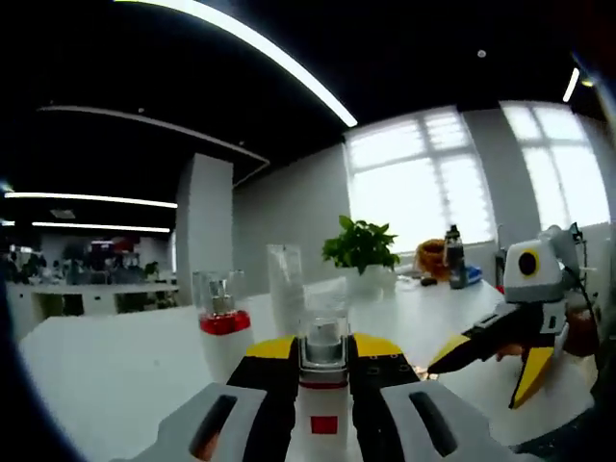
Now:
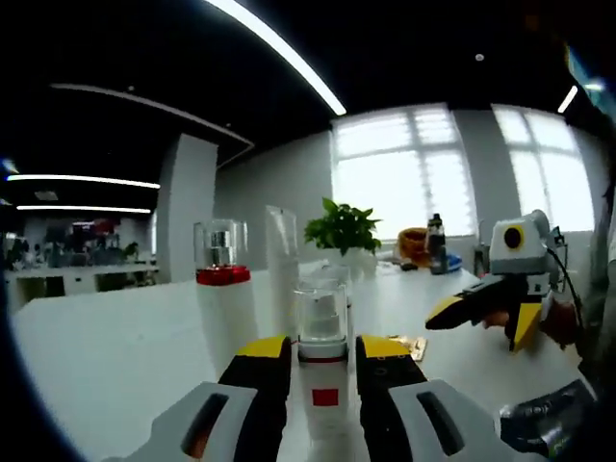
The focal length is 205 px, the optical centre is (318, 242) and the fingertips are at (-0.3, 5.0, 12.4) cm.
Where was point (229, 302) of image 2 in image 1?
[230, 351]
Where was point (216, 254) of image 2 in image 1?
[216, 303]
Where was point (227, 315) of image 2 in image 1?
[228, 362]
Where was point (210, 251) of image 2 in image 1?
[211, 300]
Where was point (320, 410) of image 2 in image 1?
[319, 438]
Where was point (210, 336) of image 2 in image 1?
[214, 377]
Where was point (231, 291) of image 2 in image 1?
[231, 339]
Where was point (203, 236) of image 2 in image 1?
[202, 285]
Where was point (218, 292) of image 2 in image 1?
[218, 341]
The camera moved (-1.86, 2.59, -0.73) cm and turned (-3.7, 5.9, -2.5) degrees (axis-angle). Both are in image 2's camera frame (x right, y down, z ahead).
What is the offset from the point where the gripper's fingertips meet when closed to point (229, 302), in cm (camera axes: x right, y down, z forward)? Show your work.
In image 1: (230, 351)
Lens distortion: too large to triangulate
Depth by eye ≈ 13.5 cm
Right of the camera ≈ -6.5 cm
Down from the camera ≈ 4.4 cm
From the fingertips = (right, down, depth) - fingertips = (-6.5, 4.4, 13.5) - (-0.3, 5.0, 12.4) = (-6.2, -0.6, 1.1) cm
Between the fingers? no
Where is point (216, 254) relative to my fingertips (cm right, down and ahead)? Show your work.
In image 1: (216, 303)
Lens distortion: too large to triangulate
Depth by eye ≈ 13.9 cm
Right of the camera ≈ -7.6 cm
Down from the camera ≈ 0.9 cm
From the fingertips = (right, down, depth) - fingertips = (-7.6, 0.9, 13.9) - (-0.3, 5.0, 12.4) = (-7.3, -4.1, 1.5) cm
Between the fingers? no
